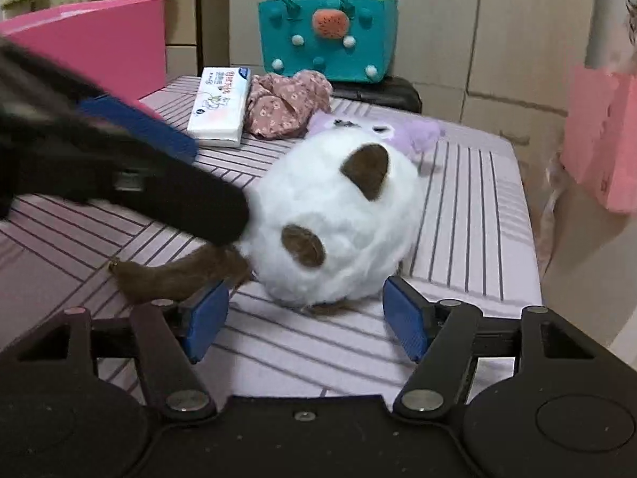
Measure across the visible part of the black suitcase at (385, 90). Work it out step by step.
True size ≈ 18.3 cm
Endpoints: (342, 82), (419, 97)
Size in pixels = √((419 − 342)² + (97 − 82)²) = 78 px
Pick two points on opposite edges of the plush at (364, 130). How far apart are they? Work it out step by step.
True size ≈ 9.1 cm
Endpoints: (308, 123), (437, 140)
Size in pixels = √((437 − 308)² + (140 − 123)²) = 130 px
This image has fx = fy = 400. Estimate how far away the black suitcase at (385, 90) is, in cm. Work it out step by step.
Depth = focal length × true size ÷ size in pixels = 400 × 18.3 ÷ 78 = 93.8 cm
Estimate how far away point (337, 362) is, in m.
0.143
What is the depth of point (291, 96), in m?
0.305
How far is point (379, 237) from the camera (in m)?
0.143
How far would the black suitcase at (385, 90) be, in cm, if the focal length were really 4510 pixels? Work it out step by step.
Depth = focal length × true size ÷ size in pixels = 4510 × 18.3 ÷ 78 = 1058.1 cm
